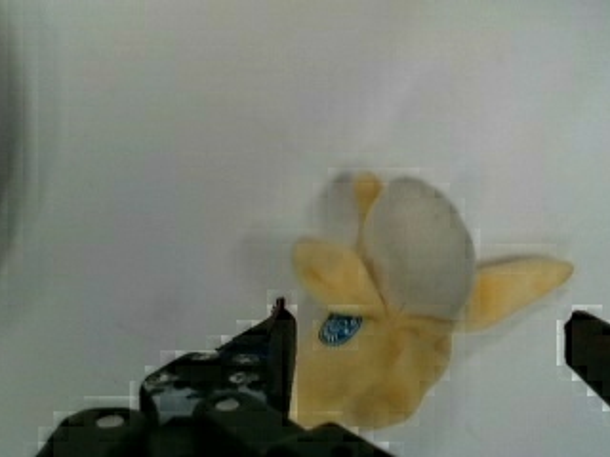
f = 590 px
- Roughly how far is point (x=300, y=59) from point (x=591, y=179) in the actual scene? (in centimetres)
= 12.1
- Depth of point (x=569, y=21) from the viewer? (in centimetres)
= 22.5
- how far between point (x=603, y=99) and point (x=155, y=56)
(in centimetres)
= 17.5
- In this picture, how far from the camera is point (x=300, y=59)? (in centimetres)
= 23.2
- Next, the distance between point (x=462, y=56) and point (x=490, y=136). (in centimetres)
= 3.3
